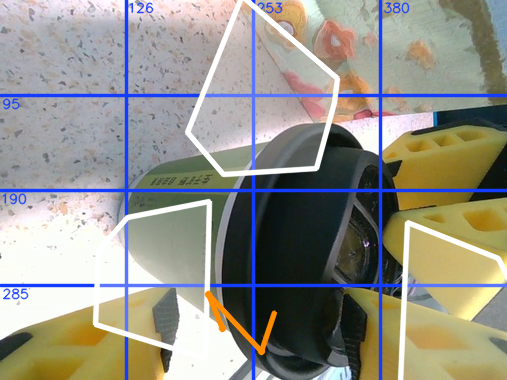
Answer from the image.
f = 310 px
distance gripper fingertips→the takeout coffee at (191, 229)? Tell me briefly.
I'd put it at 33 millimeters.

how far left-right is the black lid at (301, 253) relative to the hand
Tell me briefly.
Probably 12 millimeters to the right.

